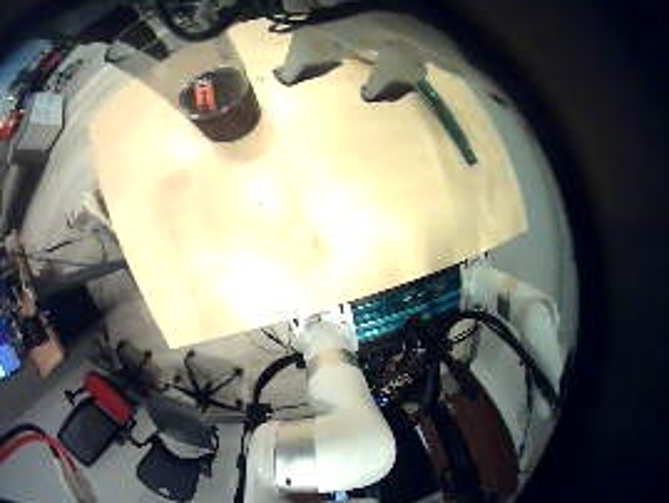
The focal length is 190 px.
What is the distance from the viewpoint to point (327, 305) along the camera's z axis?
36.5 cm

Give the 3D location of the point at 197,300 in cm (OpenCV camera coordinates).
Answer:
(-27.3, 9.2, 30.0)

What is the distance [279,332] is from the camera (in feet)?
3.611

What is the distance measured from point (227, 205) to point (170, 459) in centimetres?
138.5

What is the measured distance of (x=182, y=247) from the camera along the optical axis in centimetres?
28.6

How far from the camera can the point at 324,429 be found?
144 millimetres

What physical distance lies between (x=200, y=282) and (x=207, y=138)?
293mm

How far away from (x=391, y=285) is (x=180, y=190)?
45.4 cm

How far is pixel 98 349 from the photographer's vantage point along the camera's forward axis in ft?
2.119

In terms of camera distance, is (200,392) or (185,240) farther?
(200,392)

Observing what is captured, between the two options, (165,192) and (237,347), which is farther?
(237,347)

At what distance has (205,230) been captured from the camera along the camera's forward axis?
0.296 meters

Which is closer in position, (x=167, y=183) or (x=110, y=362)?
(x=167, y=183)

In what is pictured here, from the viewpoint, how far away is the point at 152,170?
25.7cm

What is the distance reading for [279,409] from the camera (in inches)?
46.83

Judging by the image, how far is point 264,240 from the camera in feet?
1.070

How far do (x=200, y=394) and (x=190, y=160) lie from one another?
5.001 feet

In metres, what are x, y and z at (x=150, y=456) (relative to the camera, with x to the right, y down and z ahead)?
(-0.889, 1.169, 0.241)

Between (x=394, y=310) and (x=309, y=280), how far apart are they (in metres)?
0.234

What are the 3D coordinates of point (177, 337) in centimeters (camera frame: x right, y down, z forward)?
(-35.1, 19.2, 29.1)

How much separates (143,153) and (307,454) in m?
0.586
